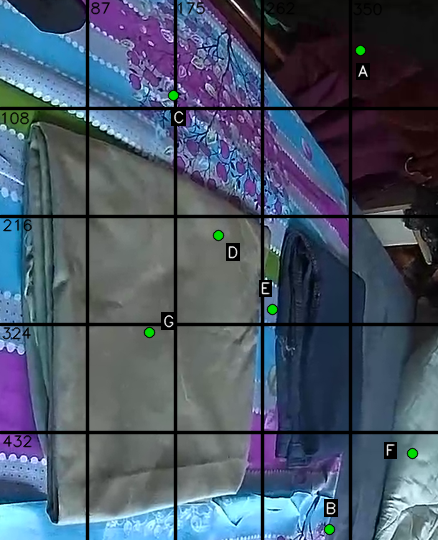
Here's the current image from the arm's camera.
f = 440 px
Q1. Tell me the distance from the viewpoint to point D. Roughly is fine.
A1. 494 mm, roughly.

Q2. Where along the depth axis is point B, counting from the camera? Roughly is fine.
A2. I'd estimate 741 mm.

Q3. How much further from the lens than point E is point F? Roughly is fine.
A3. About 449 mm further away.

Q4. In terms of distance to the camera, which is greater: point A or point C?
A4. The more distant is point A.

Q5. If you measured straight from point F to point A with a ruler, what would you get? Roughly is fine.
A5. roughly 1025 mm

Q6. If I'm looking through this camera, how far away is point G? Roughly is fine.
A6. The depth is 376 mm.

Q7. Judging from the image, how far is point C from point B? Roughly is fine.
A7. Just about 786 mm.

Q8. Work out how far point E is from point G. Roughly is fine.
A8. That's roughly 272 mm.

